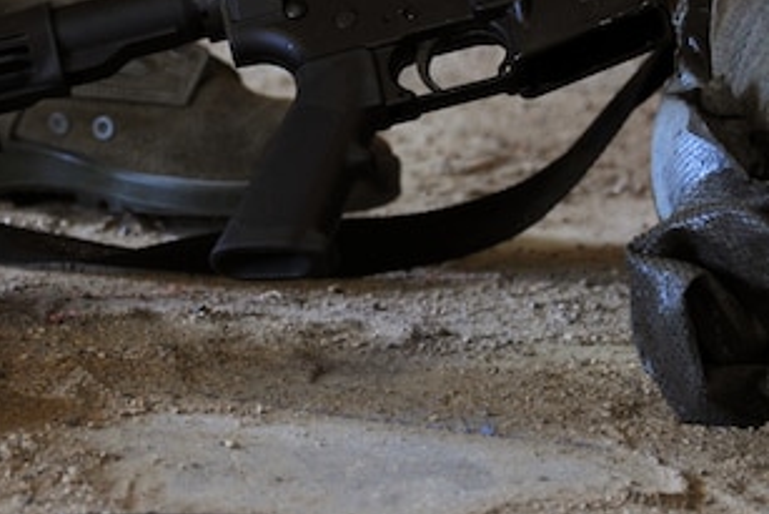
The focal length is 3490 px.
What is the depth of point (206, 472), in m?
1.466
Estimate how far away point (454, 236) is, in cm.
170.3
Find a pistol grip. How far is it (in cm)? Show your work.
Pixel: (301, 179)
Edge pixels: (259, 277), (356, 53)
Span in the image = sqrt((356 - 259)^2 + (277 - 53)^2) = 244 px
Physical span ≈ 10.5 cm
Distance = focal length * physical span / span in the image = 3490 * 10.5 / 244 = 150.2 cm
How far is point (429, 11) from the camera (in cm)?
153.8
